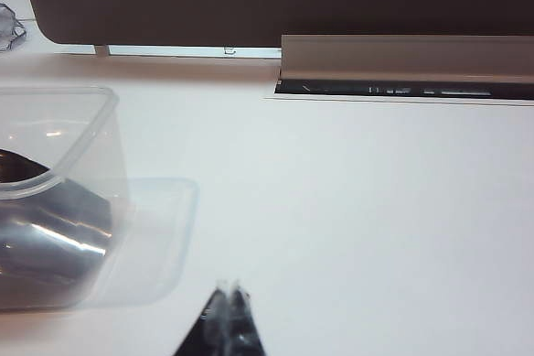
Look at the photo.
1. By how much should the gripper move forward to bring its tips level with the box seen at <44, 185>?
11.4 cm
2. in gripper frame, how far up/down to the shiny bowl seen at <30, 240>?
down: 10.8 cm
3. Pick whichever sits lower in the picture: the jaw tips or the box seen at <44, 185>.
the jaw tips
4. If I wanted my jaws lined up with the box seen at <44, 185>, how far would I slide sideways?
left: 11.2 cm
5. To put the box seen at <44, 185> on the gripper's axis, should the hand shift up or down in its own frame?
down
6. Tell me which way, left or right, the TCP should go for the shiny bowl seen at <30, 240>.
left
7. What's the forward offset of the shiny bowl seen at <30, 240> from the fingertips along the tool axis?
12.3 cm
